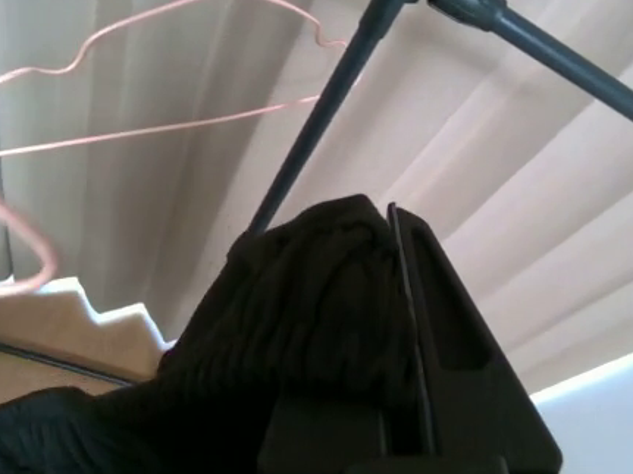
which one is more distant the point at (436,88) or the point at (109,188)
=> point at (109,188)
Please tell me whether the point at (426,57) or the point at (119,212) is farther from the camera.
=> point at (119,212)
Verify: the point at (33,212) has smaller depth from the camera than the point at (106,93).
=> No.
